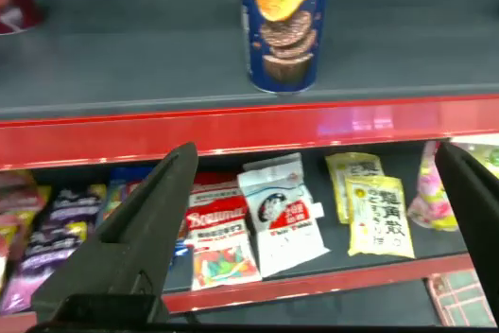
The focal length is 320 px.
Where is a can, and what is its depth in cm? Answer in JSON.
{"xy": [283, 16], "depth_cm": 22.9}
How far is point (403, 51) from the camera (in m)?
0.350
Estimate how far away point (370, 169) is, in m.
0.753
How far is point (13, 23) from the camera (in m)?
0.345
